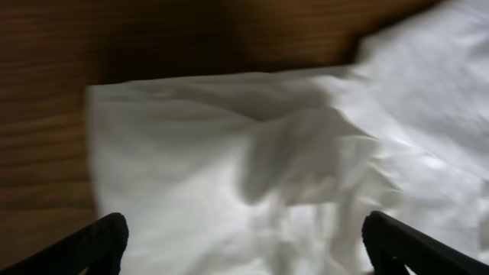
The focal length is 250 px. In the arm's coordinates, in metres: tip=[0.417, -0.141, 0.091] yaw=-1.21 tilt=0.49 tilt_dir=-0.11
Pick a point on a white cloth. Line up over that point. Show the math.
White cloth: at (241, 179)
Spot straight below the gripper: (217, 180)
Gap right in the picture ~ 0.017 m
Gap up in the picture ~ 0.001 m
Picture right, in the arm's axes = (cos(yaw), sin(yaw)) = (cos(-1.21), sin(-1.21)) = (0.353, -0.936)
Picture up, in the arm's axes = (-sin(yaw), cos(yaw)) = (0.936, 0.353)
Move = gap right * picture right + gap up * picture up = 0.017 * (0.353, -0.936) + 0.001 * (0.936, 0.353) = (0.007, -0.016) m
Target = tip + move = (0.417, -0.141) + (0.007, -0.016) = (0.424, -0.157) m
Length of the move = sqrt(0.007**2 + (-0.016)**2) = 0.017 m
Lined up already (within 0.02 m)? 0.017 < 0.02, so yes
